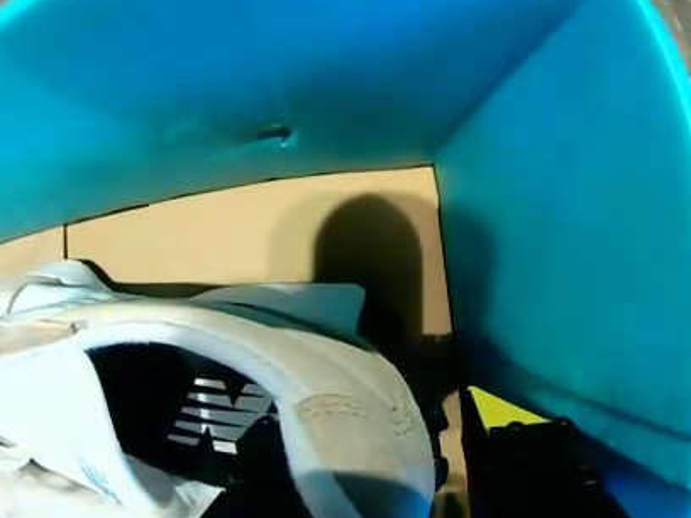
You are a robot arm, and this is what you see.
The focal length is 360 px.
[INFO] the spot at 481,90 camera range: 9.4 cm
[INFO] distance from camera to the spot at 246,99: 8.9 cm
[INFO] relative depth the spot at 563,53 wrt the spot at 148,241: -10.4 cm
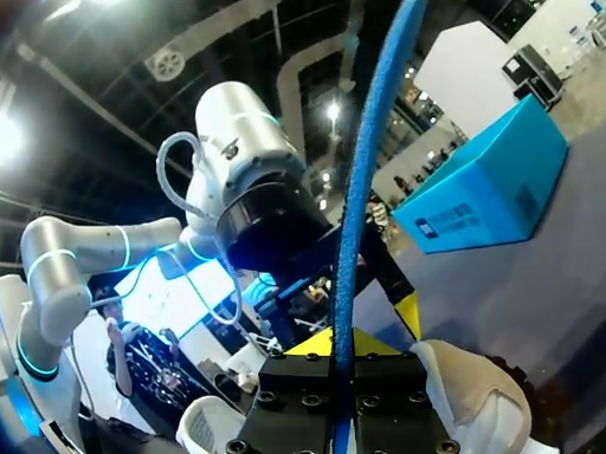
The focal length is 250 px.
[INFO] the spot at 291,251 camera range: 20.1 cm
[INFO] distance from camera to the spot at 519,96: 320.0 cm
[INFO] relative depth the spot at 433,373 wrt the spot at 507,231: -19.2 cm
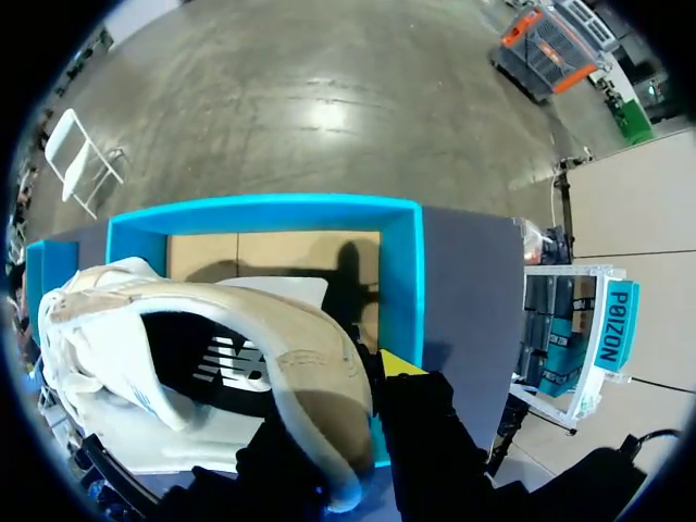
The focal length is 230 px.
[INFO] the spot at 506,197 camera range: 133.4 cm
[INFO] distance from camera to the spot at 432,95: 124.4 cm
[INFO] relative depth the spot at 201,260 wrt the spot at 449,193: -95.8 cm
